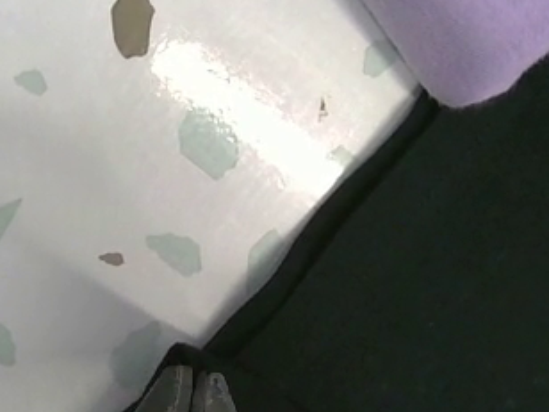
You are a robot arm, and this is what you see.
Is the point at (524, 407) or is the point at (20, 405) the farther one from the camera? The point at (524, 407)
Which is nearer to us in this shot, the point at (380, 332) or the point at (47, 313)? The point at (47, 313)
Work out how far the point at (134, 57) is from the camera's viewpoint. 14.0cm
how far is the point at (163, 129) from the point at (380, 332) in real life 7.2cm
